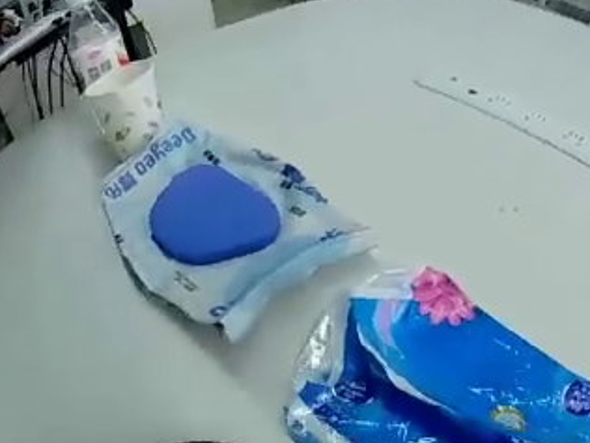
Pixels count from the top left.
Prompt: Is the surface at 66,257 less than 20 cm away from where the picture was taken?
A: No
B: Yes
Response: A

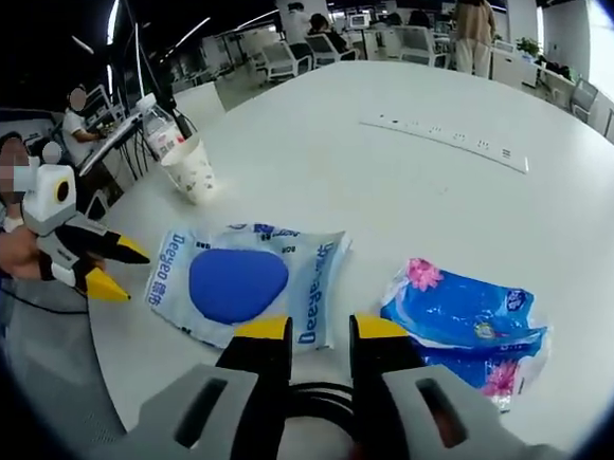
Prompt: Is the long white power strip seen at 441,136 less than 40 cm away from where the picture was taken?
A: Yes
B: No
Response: A

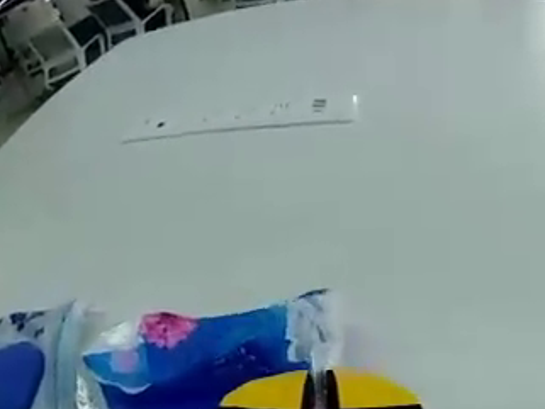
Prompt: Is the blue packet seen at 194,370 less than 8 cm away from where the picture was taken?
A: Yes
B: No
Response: B

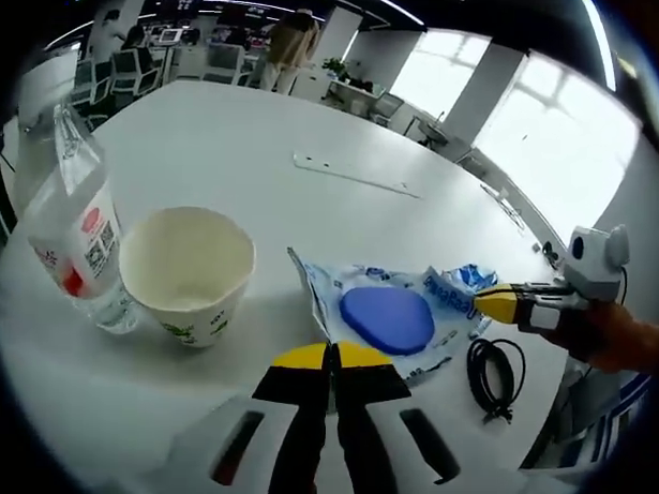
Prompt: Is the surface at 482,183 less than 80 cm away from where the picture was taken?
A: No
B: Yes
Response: A

